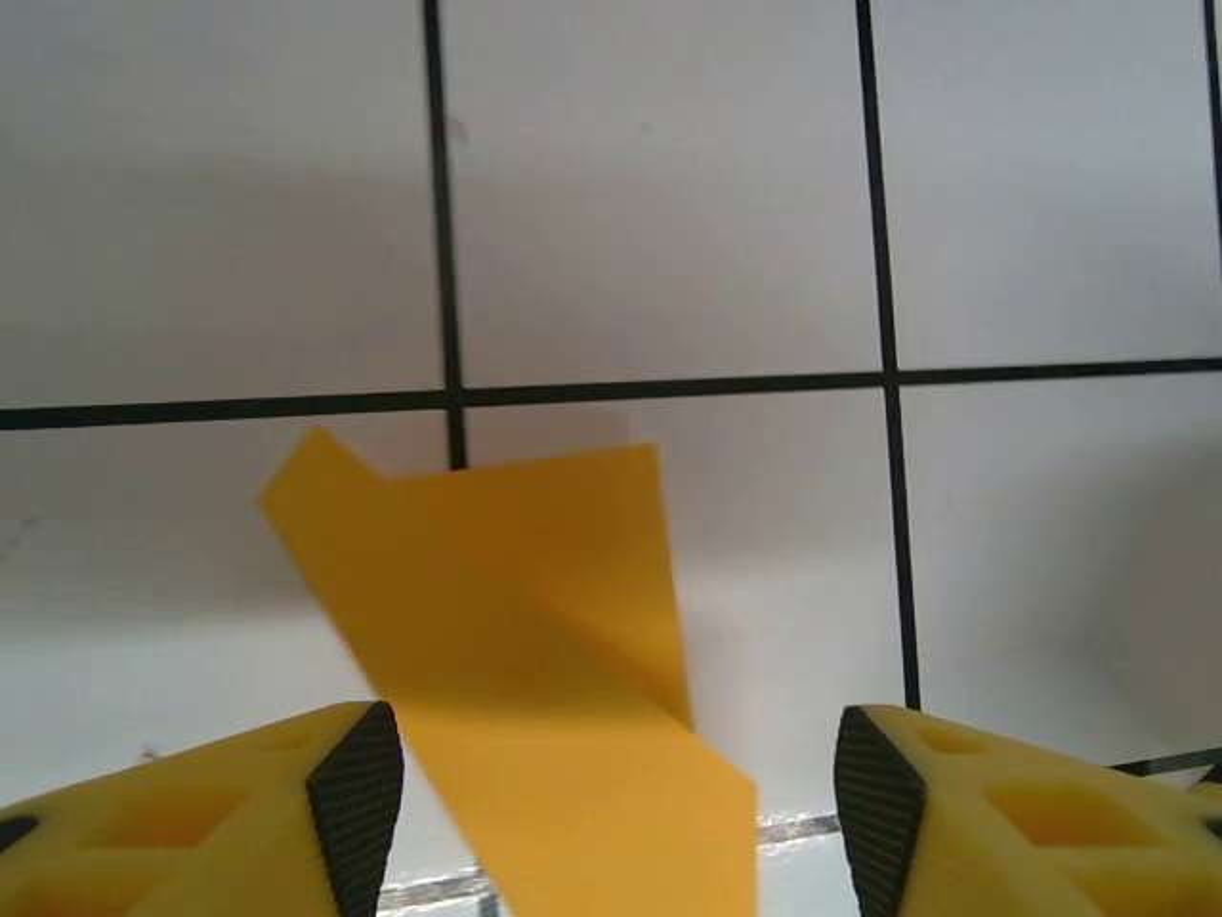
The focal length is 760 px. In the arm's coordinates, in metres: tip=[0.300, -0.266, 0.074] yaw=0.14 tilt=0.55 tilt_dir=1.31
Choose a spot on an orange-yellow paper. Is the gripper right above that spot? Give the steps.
Orange-yellow paper: at (499, 600)
Going straight down, the gripper lands at: (552, 651)
Error right in the picture ≈ -0.010 m
Error up in the picture ≈ 0.009 m
Picture right, in the arm's axes = (cos(yaw), sin(yaw)) = (cos(0.14), sin(0.14)) = (0.990, 0.140)
Picture up, in the arm's axes = (-sin(yaw), cos(yaw)) = (-0.140, 0.990)
Move = error right × picture right + error up × picture up = -0.010 × (0.990, 0.140) + 0.009 × (-0.140, 0.990) = (-0.011, 0.008) m
Goal = tip + move = (0.300, -0.266) + (-0.011, 0.008) = (0.289, -0.258) m
Distance to move = √((-0.011)² + 0.008²) = 0.014 m
Lined up (within 0.02 m)? 0.014 < 0.02, so yes
